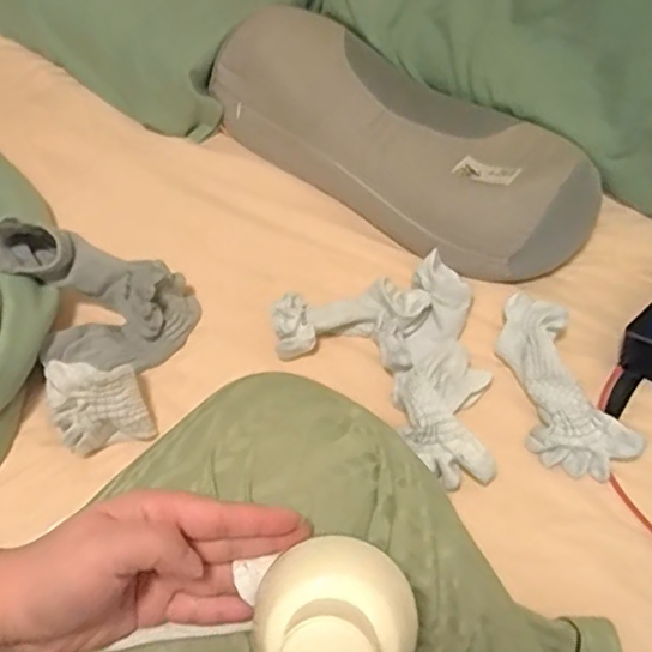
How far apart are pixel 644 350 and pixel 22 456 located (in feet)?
1.91

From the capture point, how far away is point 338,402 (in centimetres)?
45.0

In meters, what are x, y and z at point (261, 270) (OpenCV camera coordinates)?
(-0.072, -0.063, 0.755)

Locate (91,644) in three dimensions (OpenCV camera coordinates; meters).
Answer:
(-0.119, 0.162, 0.341)

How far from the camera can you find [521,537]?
0.56 metres

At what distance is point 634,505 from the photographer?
1.912ft

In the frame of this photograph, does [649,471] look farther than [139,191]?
No

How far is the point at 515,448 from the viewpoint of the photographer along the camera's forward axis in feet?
2.00

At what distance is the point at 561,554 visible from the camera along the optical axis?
0.55 m

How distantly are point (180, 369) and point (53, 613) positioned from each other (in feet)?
1.20

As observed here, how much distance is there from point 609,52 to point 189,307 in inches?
20.01

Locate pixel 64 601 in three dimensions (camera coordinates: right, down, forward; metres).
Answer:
(-0.119, 0.125, 0.305)

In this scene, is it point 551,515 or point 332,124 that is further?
point 332,124

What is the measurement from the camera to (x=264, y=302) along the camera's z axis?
28.61 inches

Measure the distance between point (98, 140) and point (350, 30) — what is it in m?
0.35

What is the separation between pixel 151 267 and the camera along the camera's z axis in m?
0.64

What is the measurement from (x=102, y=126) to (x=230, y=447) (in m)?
0.62

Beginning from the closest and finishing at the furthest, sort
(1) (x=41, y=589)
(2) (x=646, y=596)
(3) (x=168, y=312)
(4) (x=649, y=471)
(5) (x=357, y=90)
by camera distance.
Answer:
(1) (x=41, y=589), (2) (x=646, y=596), (4) (x=649, y=471), (3) (x=168, y=312), (5) (x=357, y=90)

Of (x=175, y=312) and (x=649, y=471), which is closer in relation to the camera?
(x=649, y=471)

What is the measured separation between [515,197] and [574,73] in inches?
6.60

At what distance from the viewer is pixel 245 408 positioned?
425 millimetres

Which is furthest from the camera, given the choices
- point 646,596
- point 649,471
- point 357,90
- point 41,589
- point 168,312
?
point 357,90

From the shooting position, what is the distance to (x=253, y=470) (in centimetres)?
39.7
